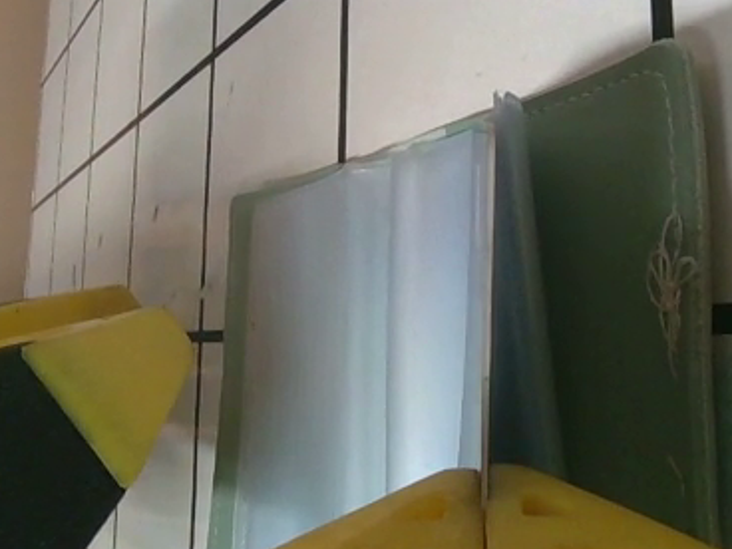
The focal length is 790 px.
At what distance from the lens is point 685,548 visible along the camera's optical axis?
0.069 meters

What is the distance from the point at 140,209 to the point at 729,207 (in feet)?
0.982

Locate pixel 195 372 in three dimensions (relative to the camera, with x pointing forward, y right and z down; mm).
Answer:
(281, -57, 33)

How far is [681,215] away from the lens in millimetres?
100

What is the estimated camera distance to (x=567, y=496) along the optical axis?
0.265ft

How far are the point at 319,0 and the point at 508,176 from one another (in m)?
0.113

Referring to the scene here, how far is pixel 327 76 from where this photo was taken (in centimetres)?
20.5

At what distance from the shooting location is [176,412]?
0.978 ft

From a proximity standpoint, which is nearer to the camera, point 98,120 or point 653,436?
point 653,436

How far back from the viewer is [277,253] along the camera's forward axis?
21.3cm

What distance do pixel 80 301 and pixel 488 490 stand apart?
0.722ft

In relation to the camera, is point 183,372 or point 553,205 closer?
point 553,205

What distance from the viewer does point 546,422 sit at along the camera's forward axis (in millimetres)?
115

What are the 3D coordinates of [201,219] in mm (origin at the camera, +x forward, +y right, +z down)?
(286, -57, -20)

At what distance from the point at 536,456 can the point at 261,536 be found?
12.2cm

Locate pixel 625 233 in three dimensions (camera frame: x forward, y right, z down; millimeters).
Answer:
(109, 37, -6)

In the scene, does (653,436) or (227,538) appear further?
(227,538)

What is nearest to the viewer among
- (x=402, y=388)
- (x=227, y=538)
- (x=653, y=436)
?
(x=653, y=436)

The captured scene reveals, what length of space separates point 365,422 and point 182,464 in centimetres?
13.8

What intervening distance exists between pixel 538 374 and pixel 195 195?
0.202 m

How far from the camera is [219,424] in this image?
24.4cm

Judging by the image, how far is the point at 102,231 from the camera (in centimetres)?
42.2

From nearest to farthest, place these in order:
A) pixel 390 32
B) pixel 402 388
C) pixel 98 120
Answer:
pixel 402 388 → pixel 390 32 → pixel 98 120
